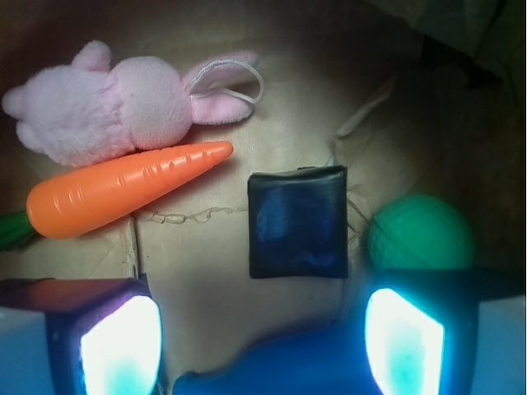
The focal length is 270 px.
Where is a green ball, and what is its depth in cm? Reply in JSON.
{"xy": [420, 232], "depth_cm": 9.9}
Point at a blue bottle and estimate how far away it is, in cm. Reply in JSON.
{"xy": [281, 373], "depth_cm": 11.0}
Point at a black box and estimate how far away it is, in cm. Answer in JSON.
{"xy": [298, 221], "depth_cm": 11.1}
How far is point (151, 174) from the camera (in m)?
0.110
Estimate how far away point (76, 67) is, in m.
0.097
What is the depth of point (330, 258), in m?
0.110
